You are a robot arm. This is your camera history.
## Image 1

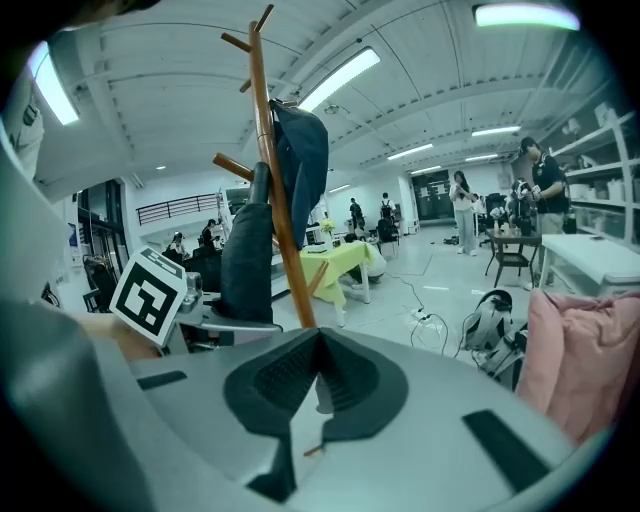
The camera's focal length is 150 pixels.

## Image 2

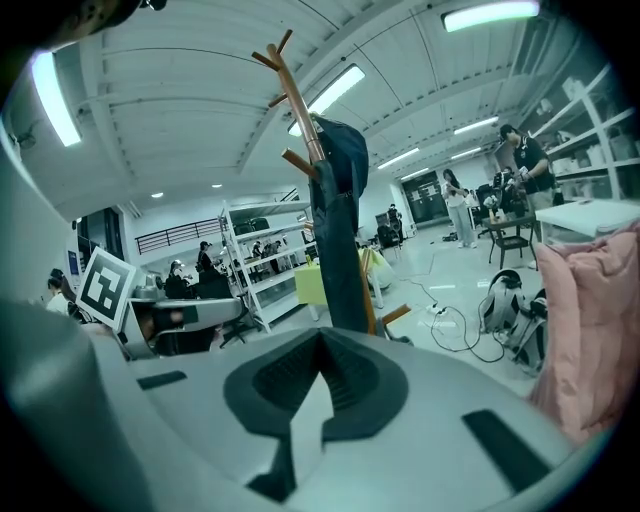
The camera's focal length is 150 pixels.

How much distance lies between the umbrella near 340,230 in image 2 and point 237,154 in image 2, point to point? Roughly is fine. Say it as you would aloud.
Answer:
two hundred ninety-six centimetres
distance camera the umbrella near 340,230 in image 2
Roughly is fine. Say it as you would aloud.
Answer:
twenty-two centimetres
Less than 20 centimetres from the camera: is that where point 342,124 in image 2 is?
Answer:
no
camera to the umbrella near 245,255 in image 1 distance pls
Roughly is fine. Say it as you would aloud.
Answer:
seventeen centimetres
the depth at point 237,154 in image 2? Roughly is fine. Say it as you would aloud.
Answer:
two hundred sixteen centimetres
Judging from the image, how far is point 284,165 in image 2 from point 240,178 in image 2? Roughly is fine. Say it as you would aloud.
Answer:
one hundred centimetres
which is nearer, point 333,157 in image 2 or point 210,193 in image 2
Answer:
point 333,157 in image 2
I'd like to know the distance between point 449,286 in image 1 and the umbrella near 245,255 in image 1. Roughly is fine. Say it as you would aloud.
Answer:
two hundred twenty-three centimetres
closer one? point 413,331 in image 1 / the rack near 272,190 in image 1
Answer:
the rack near 272,190 in image 1
